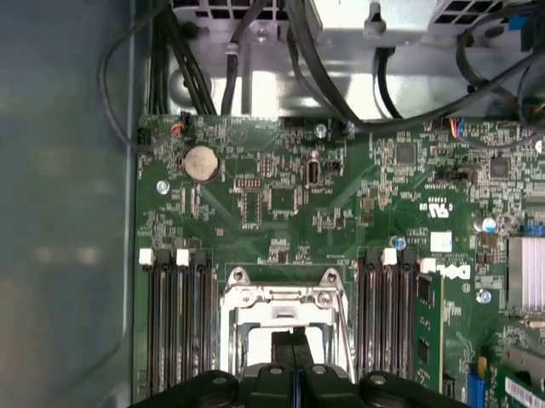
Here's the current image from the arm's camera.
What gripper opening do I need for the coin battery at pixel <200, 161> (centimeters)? Around 2.0 cm across.
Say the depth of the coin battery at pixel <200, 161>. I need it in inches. I'd estimate 7.8 in.
